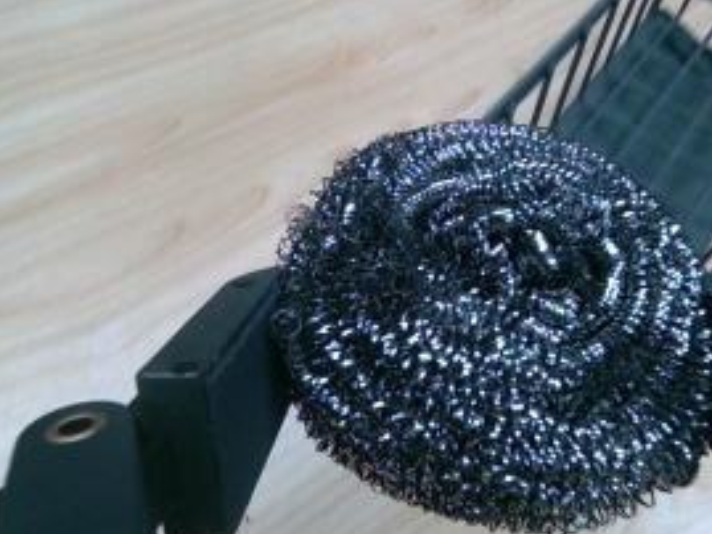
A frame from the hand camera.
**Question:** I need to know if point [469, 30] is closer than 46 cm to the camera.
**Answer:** Yes

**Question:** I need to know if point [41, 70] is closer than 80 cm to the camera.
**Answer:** Yes

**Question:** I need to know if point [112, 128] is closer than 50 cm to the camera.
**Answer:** Yes

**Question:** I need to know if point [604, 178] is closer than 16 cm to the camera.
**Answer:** Yes

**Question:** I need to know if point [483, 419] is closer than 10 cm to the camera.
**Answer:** Yes

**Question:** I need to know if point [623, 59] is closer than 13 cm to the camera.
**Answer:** No

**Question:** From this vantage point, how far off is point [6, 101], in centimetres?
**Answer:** 32.3 cm

